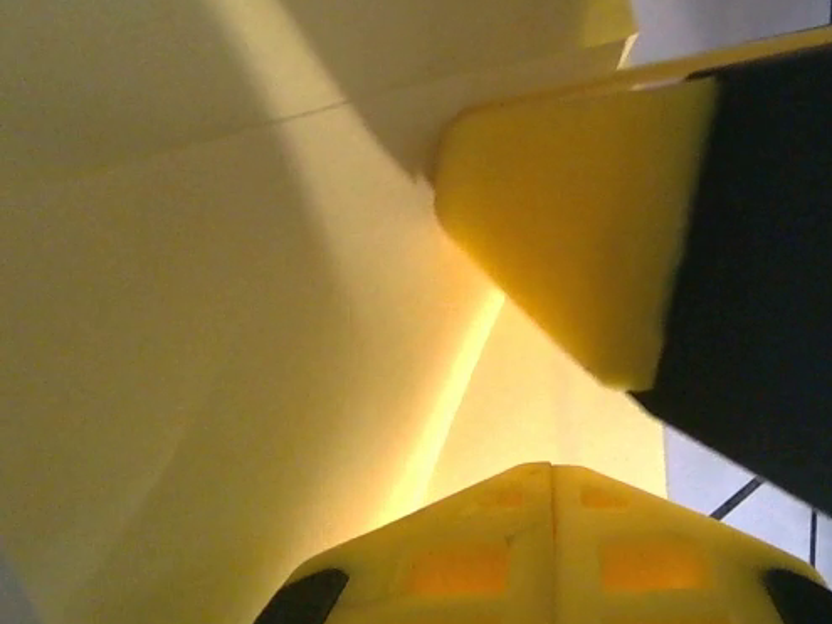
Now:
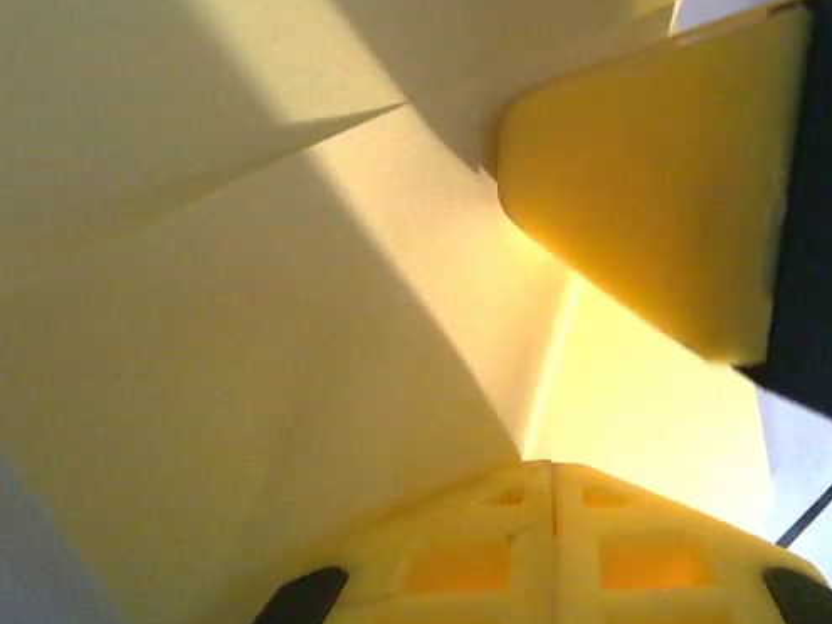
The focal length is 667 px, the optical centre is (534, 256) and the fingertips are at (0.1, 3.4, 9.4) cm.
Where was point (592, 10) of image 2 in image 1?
[546, 35]
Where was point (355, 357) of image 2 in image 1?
[277, 347]
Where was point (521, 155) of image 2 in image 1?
[459, 170]
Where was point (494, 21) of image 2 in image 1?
[446, 33]
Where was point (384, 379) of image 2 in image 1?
[303, 371]
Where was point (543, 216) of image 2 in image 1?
[473, 229]
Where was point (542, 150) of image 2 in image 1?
[478, 168]
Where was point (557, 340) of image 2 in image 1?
[477, 345]
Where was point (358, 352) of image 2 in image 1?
[281, 342]
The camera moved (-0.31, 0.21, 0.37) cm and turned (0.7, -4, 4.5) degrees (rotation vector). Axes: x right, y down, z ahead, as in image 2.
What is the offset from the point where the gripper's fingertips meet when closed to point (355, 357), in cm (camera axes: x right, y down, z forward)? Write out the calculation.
Match in image 1: (277, 347)
Lens distortion: small, but the point shifts too little to triangulate reliably
Depth ~ 7.6 cm
Right of the camera = (x - centre x) * depth / focal length = (355 - 534) * 7.6 / 667 = -2.0 cm
Down from the camera = (y - centre y) * depth / focal length = (357 - 256) * 7.6 / 667 = 1.2 cm
Offset = (right, down, depth) - fingertips = (-2.0, 1.2, 7.6) - (0.1, 3.4, 9.4) = (-2.1, -2.2, -1.8) cm
Between the fingers? no
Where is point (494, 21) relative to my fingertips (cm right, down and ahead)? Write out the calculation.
Match in image 1: (446, 33)
Lens distortion: small
With the camera's turn undone = (446, 33) rotated by (-0.7, 4, -4.5) degrees = (477, 49)
Shift in y = 49 - 21 = 28 px
Pixels from centre = 49 - 256 = -207 px
Depth = (focal length * move down - pixels from centre * move ahead) / shift = (667 * 0.21 - (-207) * 0.37) / 28 = (140.07 - (-76.59)) / 28 = 216.66 / 28 = 7.7 cm
Right of the camera = (x - centre x) * depth / focal length = (494 - 534) * 7.7 / 667 = -0.5 cm
Down from the camera = (y - centre y) * depth / focal length = (21 - 256) * 7.7 / 667 = -2.7 cm
Offset = (right, down, depth) - fingertips = (-0.5, -2.7, 7.7) - (0.1, 3.4, 9.4) = (-0.6, -6.1, -1.7) cm
Between the fingers? no
